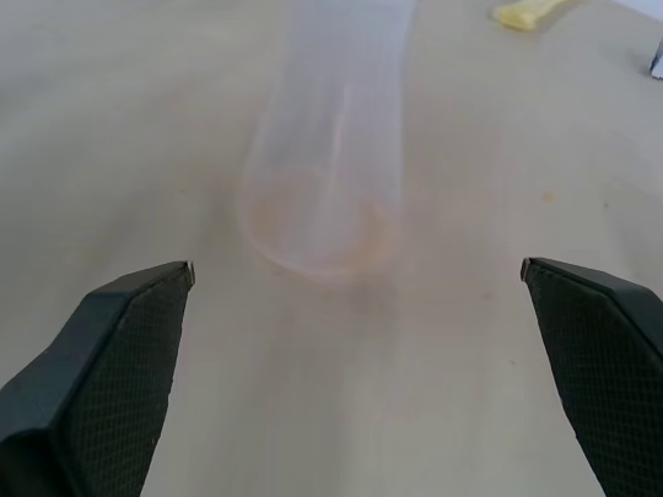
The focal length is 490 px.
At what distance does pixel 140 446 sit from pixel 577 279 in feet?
0.25

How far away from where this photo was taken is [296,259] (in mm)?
246

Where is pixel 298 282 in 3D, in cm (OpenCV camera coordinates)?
(-1.6, 1.7, 23.6)

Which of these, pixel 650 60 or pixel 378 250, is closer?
pixel 378 250

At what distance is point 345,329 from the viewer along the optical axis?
22.1 centimetres

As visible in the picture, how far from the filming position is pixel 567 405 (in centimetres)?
8.4

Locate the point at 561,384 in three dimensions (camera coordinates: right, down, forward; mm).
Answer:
(41, 25, 86)

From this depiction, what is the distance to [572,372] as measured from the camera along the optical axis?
8.3 centimetres

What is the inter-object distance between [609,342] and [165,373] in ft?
0.24

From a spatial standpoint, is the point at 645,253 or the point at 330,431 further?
the point at 645,253

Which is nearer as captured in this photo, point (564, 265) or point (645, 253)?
point (564, 265)

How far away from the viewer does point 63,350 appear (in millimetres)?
64

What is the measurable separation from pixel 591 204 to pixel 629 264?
0.06 meters

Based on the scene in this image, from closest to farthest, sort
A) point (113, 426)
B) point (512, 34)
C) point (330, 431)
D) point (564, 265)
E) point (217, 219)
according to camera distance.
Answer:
point (113, 426) → point (564, 265) → point (330, 431) → point (217, 219) → point (512, 34)

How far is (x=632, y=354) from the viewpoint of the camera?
6.7 centimetres

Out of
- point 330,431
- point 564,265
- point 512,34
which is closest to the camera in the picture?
point 564,265

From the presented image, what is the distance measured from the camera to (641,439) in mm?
65

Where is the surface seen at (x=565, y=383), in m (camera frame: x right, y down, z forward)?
(0.042, 0.024, 0.085)

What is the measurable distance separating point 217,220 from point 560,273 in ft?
0.65

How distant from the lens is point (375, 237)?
0.875 ft

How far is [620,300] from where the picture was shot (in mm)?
72

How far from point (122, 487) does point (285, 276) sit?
0.17m

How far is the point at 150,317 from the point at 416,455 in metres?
0.14
